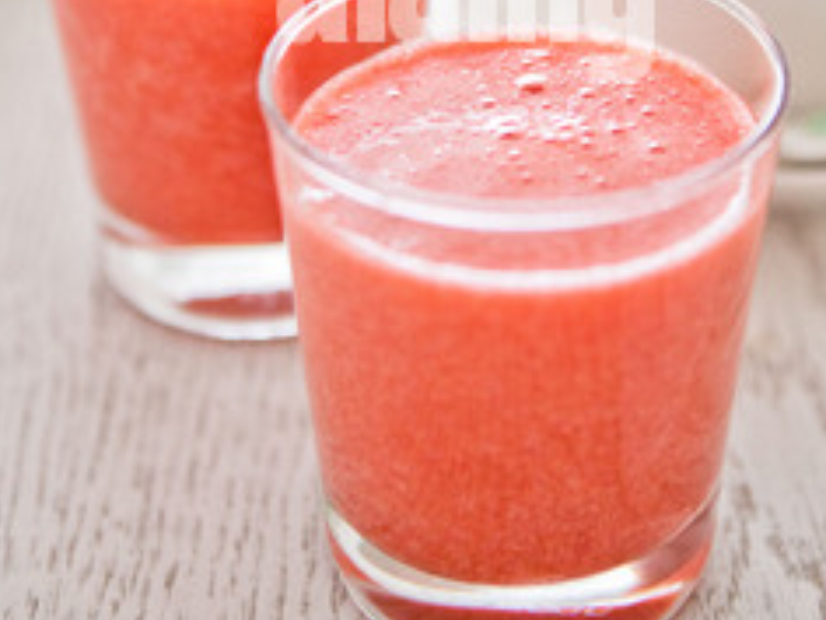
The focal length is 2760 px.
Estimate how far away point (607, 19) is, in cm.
51.3
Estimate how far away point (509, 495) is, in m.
0.46
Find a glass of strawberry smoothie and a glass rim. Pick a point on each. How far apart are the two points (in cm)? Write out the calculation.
Glass of strawberry smoothie: at (523, 285), depth ≈ 44.8 cm
Glass rim: at (526, 208), depth ≈ 44.2 cm
Difference in the image plane ≈ 1.3 cm
Depth difference = 44.8 - 44.2 = 0.6 cm
Total distance = √(difference in the image plane² + depth difference²) = √(1.3² + 0.6²) = 1.4 cm
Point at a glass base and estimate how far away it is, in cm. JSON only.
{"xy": [523, 607], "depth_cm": 47.0}
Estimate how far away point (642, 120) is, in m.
0.49
